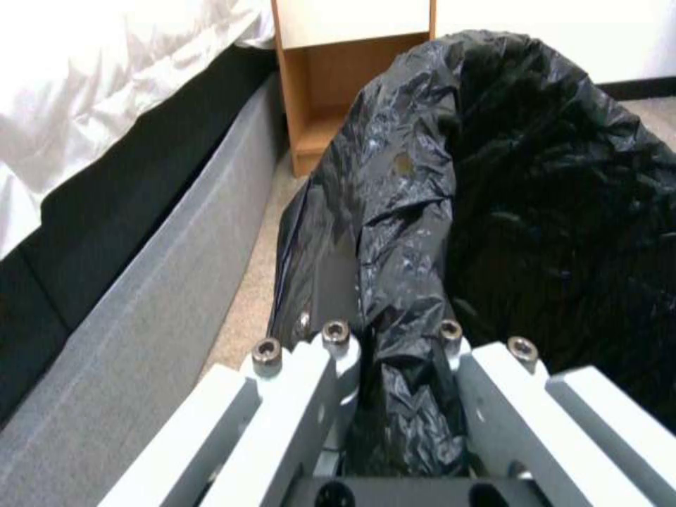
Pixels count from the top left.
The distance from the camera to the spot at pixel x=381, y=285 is 9.7 centimeters.
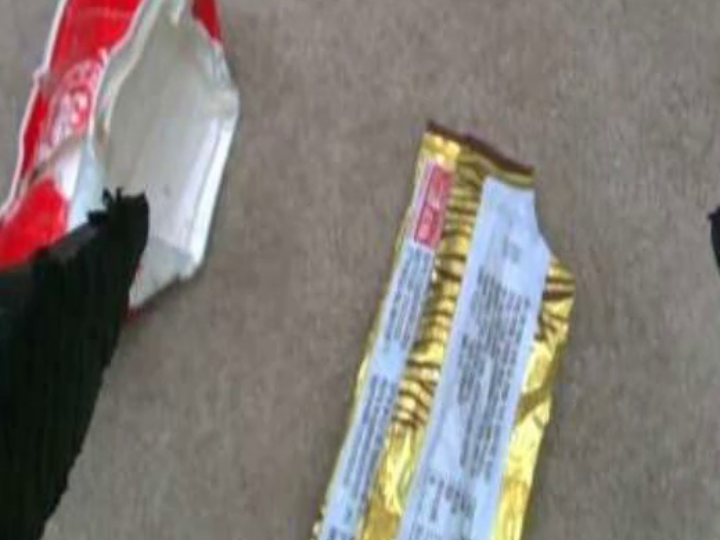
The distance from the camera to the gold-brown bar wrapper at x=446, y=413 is 25.2 centimeters.
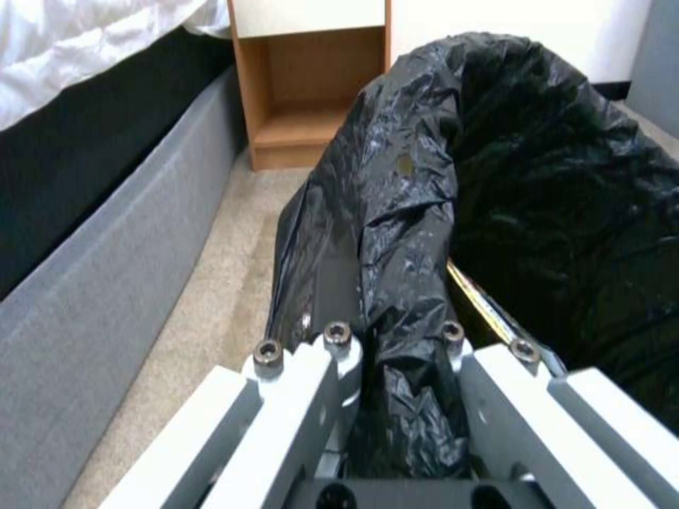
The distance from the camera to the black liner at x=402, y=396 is 8.5 centimeters.
